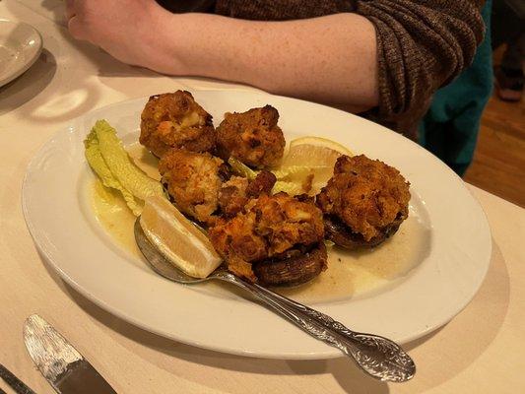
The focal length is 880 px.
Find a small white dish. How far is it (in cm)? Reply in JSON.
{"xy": [238, 314], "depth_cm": 51.5}
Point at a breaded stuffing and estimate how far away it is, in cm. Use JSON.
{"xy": [266, 230], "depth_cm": 54.2}
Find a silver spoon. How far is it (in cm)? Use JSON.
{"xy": [302, 317], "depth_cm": 51.3}
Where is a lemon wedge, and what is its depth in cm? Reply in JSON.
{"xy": [178, 238], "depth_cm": 56.0}
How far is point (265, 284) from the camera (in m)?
0.545
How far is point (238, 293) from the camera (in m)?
0.547
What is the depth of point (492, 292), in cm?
57.2
